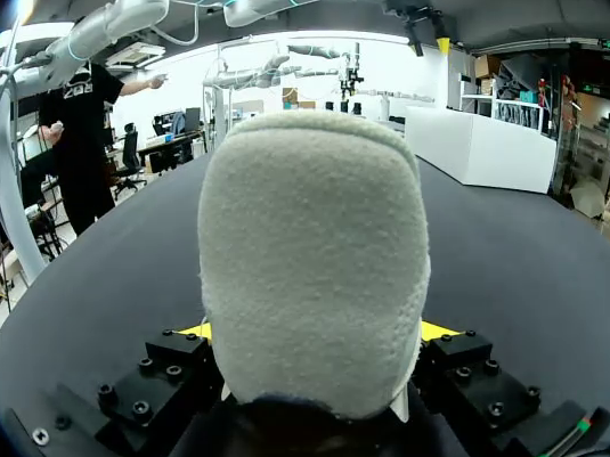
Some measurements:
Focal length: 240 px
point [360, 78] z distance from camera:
1.40 meters
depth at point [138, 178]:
3.63 meters
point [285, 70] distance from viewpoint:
1.95 meters
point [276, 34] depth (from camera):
3.52 meters
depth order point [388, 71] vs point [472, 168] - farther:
Point [388, 71]
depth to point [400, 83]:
3.75 meters
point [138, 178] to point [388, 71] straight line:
5.13 meters
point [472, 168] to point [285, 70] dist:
2.19 meters
